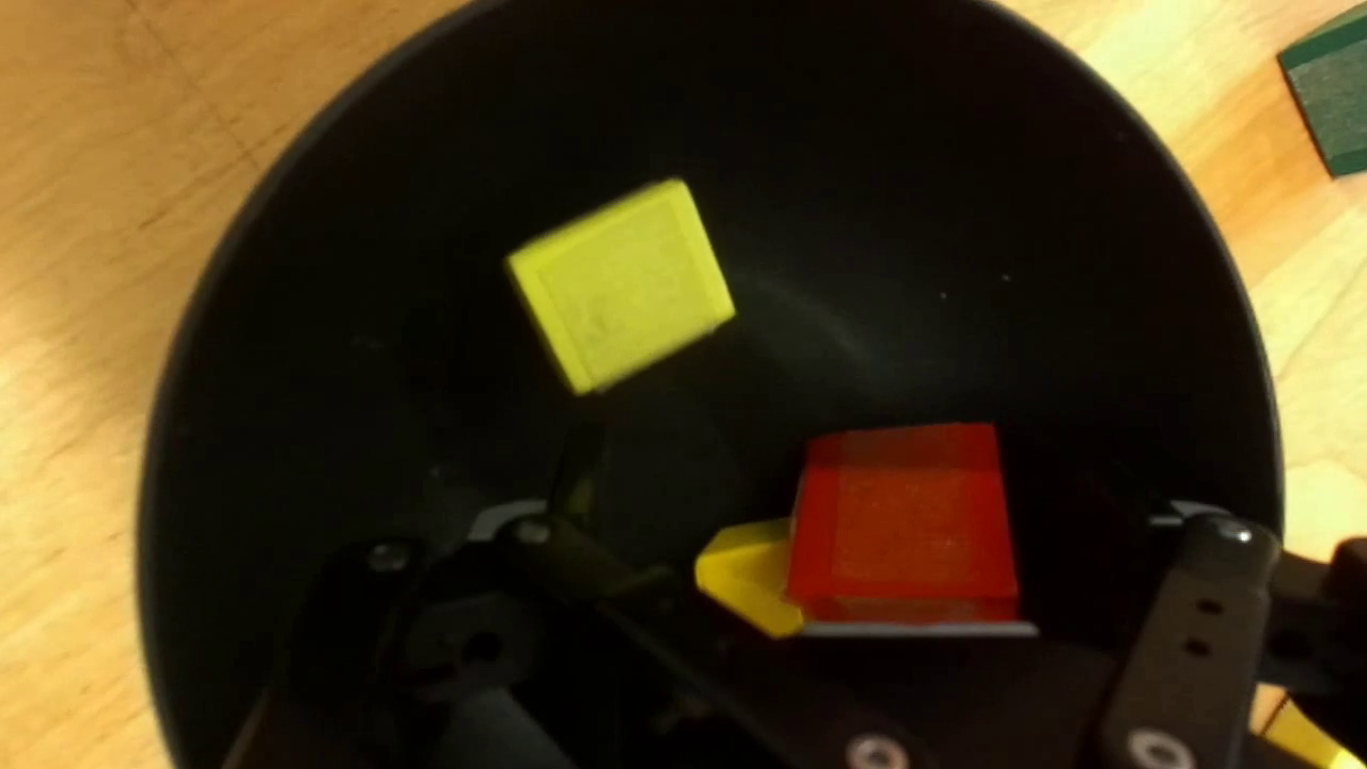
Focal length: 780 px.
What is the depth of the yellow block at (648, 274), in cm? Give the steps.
Physical span ≈ 3.2 cm
Opposite edges: (539, 329), (709, 244)
Apparent span = √((709 − 539)² + (329 − 244)²) = 190 px
Depth = focal length × physical span / apparent span = 780 × 3.2 / 190 = 13.1 cm
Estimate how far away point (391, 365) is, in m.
0.14
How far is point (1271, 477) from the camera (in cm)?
14.2
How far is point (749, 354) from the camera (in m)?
0.17
